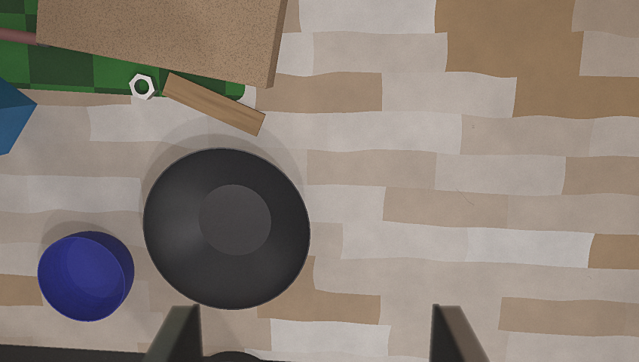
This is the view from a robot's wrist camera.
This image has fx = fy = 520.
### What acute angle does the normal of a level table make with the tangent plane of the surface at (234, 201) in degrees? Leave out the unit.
90

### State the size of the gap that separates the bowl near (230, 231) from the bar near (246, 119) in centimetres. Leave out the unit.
2.6

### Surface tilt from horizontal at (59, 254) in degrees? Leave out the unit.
72

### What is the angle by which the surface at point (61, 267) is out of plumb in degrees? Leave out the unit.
21

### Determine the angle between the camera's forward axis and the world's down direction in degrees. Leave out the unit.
14

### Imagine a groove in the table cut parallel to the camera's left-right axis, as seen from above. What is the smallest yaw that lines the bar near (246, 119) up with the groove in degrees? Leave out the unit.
24

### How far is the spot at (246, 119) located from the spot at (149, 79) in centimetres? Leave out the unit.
8.5

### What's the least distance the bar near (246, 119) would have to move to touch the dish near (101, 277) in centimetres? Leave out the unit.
13.4

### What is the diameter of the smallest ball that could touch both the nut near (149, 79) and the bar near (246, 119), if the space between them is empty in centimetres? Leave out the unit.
0.5

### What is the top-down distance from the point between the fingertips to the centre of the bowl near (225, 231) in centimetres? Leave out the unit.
12.6

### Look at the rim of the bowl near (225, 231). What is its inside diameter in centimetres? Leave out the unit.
13.8

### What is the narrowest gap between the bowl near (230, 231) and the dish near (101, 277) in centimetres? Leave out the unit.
2.8

